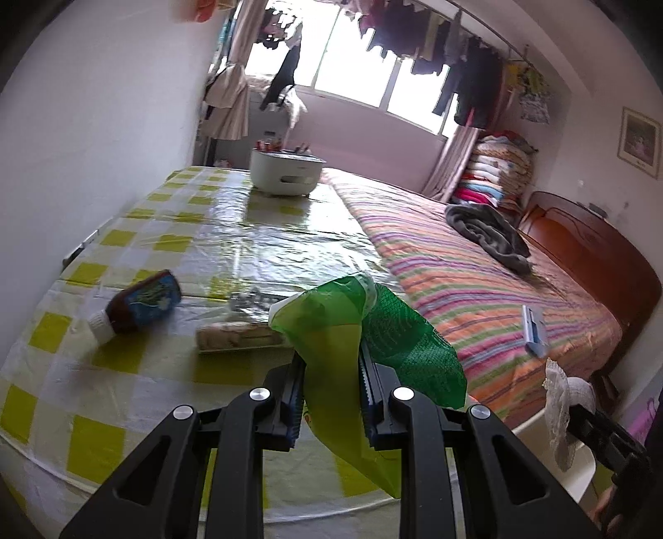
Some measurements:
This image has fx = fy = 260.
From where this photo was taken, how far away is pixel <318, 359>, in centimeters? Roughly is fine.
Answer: 9 cm
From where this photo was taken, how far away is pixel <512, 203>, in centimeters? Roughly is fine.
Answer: 202 cm
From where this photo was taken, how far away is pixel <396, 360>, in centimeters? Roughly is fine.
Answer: 14 cm
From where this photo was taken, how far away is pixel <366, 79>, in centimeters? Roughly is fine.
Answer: 197 cm
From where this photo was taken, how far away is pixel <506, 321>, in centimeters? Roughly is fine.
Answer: 41 cm
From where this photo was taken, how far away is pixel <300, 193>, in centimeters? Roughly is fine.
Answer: 69 cm
